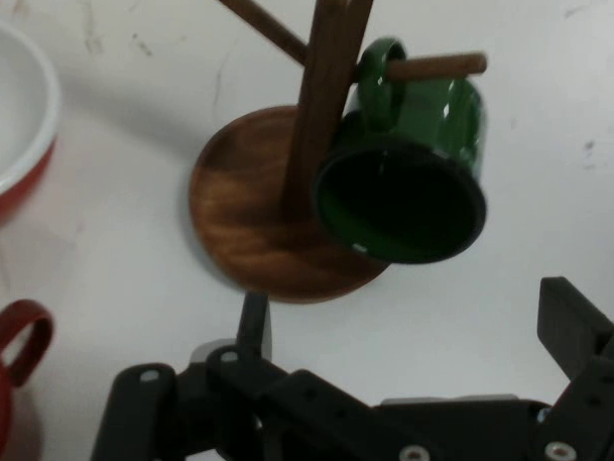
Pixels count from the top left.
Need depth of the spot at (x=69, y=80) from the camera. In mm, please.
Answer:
422
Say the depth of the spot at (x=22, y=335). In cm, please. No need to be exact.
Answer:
32
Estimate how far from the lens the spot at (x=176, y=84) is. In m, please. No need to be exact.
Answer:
0.44
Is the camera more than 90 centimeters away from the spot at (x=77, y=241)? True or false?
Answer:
false
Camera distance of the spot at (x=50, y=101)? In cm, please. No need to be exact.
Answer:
37
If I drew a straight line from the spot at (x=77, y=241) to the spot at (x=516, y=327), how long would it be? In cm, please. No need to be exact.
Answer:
28
